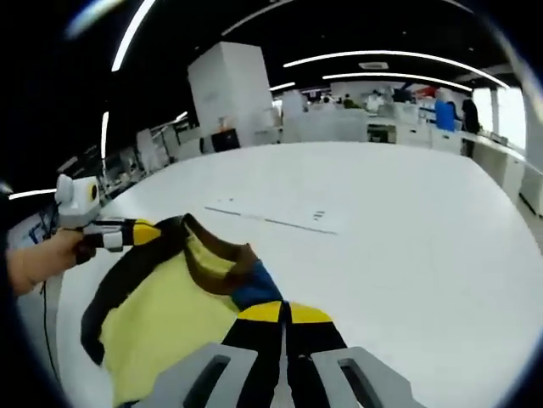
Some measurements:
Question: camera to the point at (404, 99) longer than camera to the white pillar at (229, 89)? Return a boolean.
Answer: True

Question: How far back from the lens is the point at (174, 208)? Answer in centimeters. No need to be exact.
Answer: Somewhere near 43cm.

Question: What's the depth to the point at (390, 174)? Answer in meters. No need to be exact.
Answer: Depth: 0.36m.

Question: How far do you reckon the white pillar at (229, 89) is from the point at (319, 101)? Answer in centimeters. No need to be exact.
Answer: Just about 255cm.

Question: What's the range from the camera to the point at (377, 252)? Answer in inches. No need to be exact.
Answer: Close to 7in.

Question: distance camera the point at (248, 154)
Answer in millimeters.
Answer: About 852mm.

